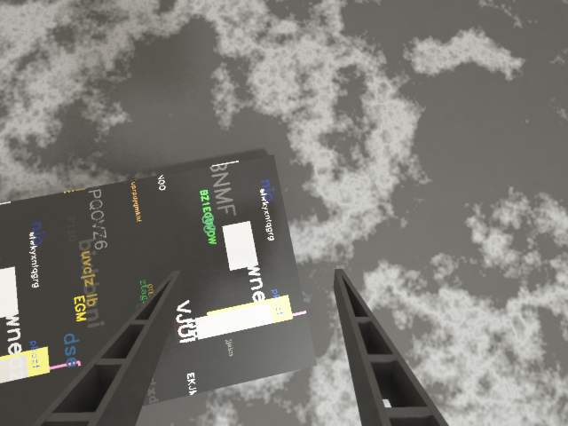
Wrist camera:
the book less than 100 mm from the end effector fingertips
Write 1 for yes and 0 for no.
0
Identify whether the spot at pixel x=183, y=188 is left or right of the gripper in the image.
left
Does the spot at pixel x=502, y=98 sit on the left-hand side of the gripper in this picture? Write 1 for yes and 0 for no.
0
